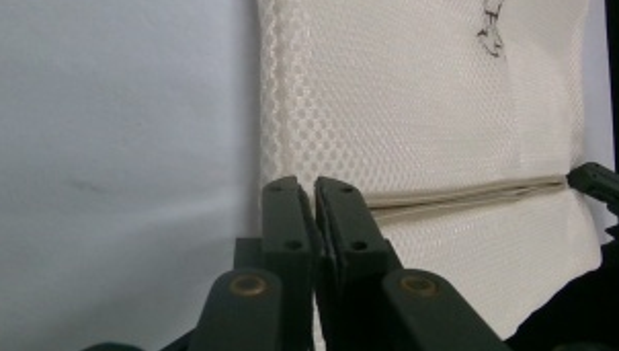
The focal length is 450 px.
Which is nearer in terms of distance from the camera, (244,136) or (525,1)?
(244,136)

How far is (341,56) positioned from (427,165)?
81mm

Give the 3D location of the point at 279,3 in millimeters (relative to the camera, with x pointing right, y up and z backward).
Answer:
(-11, 59, -153)

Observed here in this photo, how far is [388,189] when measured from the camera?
20.7 cm

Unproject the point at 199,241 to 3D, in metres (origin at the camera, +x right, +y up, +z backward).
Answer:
(-0.034, -0.020, -0.134)

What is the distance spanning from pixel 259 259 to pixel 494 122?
0.842 feet

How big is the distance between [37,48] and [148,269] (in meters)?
0.064

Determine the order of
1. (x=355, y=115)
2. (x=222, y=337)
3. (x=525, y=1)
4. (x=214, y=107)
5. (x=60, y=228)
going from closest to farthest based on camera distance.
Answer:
(x=222, y=337), (x=60, y=228), (x=214, y=107), (x=355, y=115), (x=525, y=1)

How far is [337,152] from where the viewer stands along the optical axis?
17.9cm

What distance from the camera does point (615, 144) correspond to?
63.7cm

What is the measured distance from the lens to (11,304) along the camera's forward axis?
0.311ft

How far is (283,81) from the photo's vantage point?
0.154 metres

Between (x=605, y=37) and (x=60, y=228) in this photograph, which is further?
(x=605, y=37)

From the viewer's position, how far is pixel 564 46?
413mm

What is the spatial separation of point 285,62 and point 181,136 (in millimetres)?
47

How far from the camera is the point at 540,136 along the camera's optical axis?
36.1cm

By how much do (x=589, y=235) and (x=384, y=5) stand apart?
1.011 ft

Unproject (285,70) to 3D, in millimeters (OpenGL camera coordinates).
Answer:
(-9, 36, -154)

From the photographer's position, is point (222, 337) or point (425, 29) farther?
point (425, 29)

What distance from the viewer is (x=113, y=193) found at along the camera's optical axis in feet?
0.372

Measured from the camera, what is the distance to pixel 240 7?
0.479 ft

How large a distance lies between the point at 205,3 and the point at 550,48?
342mm

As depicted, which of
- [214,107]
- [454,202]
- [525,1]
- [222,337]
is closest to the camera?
[222,337]
